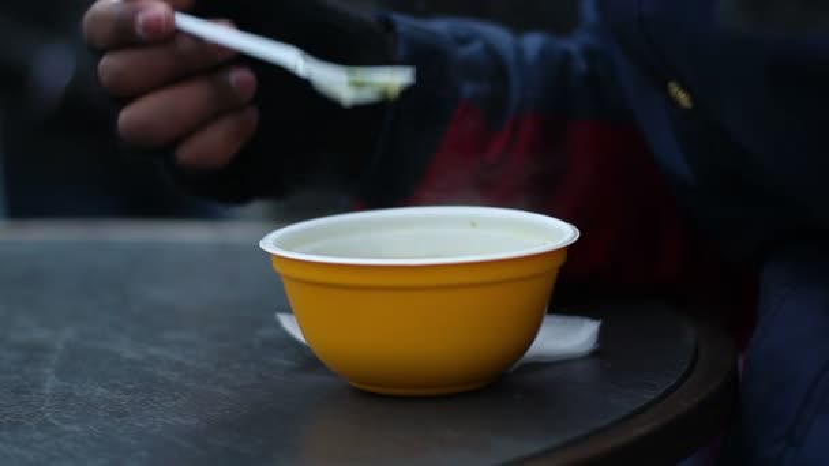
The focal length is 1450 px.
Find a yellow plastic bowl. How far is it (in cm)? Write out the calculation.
Pixel: (421, 292)
Endpoints: (288, 297), (552, 286)
Apparent size = √((552 − 288)² + (297 − 286)²) = 264 px
Physical size ≈ 11.1 cm
Depth = focal length × physical size ÷ apparent size = 1450 × 11.1 ÷ 264 = 61.0 cm
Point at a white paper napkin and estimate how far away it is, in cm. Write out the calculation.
Pixel: (541, 350)
Endpoints: (280, 323), (596, 342)
Apparent size = √((596 − 280)² + (342 − 323)²) = 317 px
Physical size ≈ 14.8 cm
Depth = focal length × physical size ÷ apparent size = 1450 × 14.8 ÷ 317 = 67.7 cm
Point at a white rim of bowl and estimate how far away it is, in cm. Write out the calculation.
Pixel: (431, 260)
Endpoints: (259, 241), (578, 230)
Apparent size = √((578 − 259)² + (241 − 230)²) = 319 px
Physical size ≈ 13.8 cm
Depth = focal length × physical size ÷ apparent size = 1450 × 13.8 ÷ 319 = 62.7 cm
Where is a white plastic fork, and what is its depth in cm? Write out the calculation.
Pixel: (307, 64)
Endpoints: (176, 23), (400, 91)
Apparent size = √((400 − 176)² + (91 − 23)²) = 234 px
Physical size ≈ 12.2 cm
Depth = focal length × physical size ÷ apparent size = 1450 × 12.2 ÷ 234 = 75.6 cm
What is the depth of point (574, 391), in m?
0.625
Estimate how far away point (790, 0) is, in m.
0.682
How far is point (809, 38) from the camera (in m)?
0.686
